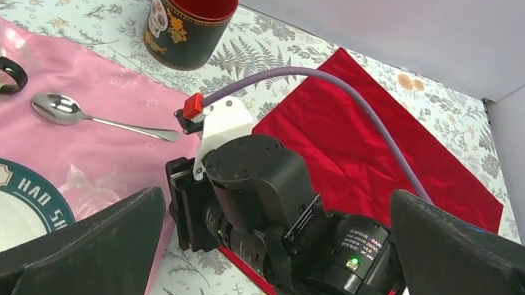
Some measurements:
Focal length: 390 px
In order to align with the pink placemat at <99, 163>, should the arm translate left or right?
Left
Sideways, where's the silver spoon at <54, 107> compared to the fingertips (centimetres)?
Left by 25.3 centimetres
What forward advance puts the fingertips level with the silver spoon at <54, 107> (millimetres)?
235 millimetres
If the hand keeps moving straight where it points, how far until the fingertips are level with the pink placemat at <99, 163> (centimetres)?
19.8 centimetres
